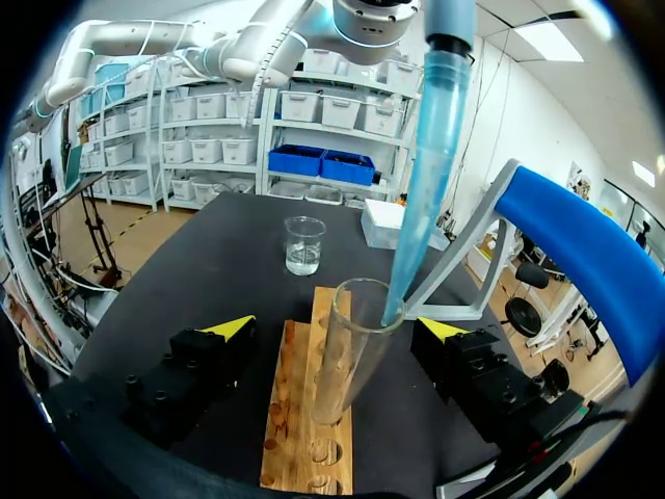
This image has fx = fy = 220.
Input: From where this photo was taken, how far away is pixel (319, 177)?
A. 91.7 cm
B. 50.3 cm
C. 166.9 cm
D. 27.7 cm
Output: C.
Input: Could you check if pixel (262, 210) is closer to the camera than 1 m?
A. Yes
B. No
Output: A.
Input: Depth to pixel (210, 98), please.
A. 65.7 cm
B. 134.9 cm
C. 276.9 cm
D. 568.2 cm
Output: B.
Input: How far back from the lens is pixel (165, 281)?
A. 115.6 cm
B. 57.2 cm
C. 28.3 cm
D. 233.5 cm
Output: C.
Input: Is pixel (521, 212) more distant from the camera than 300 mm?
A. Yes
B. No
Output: B.
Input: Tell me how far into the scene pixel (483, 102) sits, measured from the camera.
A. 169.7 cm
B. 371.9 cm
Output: A.
